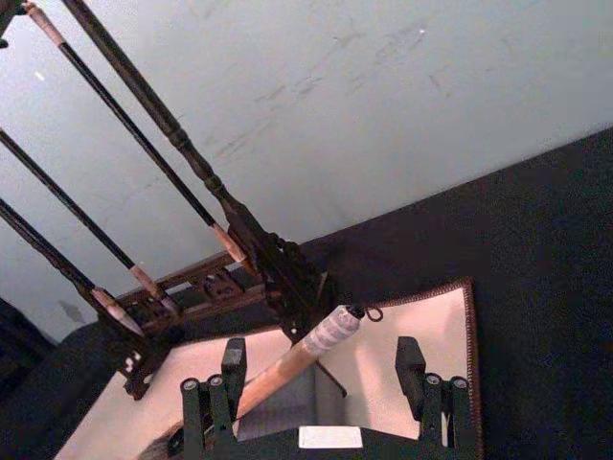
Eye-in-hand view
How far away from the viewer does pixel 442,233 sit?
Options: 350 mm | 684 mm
350 mm

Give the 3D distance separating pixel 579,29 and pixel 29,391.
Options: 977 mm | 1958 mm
977 mm

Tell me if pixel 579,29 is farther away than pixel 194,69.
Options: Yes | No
No

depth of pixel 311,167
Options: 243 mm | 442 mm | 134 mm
442 mm

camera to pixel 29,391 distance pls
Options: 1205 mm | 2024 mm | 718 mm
718 mm

